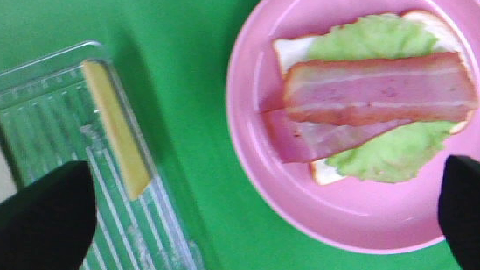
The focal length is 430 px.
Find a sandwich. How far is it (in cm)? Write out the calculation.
Position in the image: (379, 88)
Endpoints: (268, 129), (471, 75)
Size in pixels = sqrt((471 - 268)^2 + (129 - 75)^2) = 210 px
Physical size: about 15.0 cm
Distance from the camera = focal length * physical size / size in pixels = 430 * 15.0 / 210 = 30.7 cm
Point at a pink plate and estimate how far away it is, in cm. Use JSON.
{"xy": [365, 216], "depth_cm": 31.5}
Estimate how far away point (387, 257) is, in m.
0.334
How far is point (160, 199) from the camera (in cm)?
32.0
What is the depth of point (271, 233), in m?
0.328
